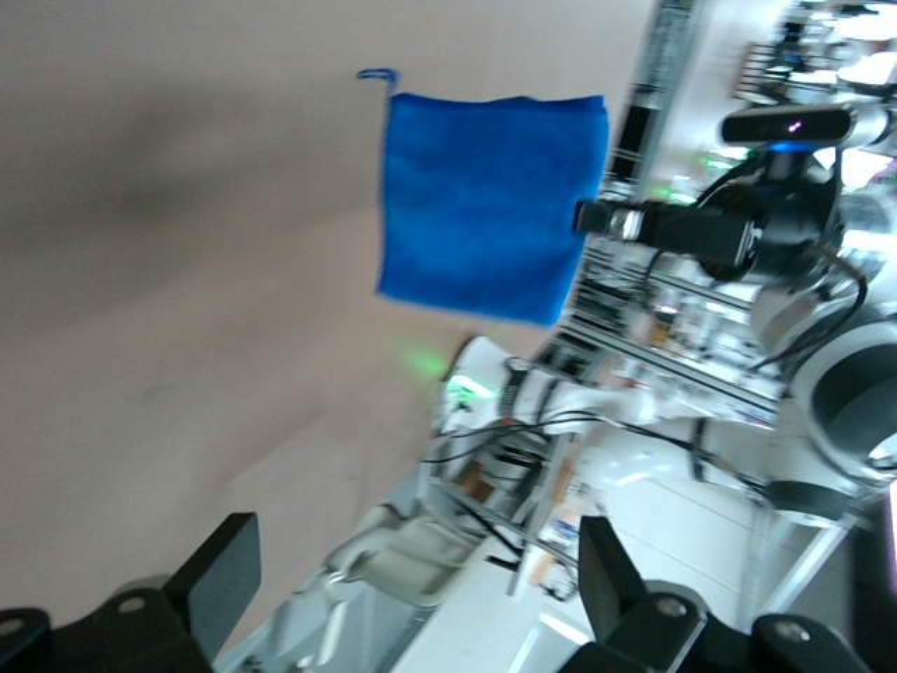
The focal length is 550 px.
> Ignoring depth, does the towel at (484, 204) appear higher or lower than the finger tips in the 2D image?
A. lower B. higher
B
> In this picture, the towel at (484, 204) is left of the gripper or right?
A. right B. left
A
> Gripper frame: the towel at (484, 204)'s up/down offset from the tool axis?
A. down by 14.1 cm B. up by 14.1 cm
B
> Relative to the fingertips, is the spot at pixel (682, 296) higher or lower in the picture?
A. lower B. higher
B
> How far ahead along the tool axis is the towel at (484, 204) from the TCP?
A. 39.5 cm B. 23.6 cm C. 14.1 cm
B
